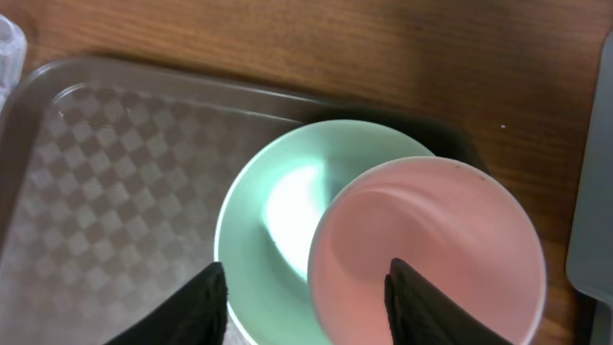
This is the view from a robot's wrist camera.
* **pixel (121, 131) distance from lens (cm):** 20.8
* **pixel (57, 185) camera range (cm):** 20.5
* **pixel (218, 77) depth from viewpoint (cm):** 21.1
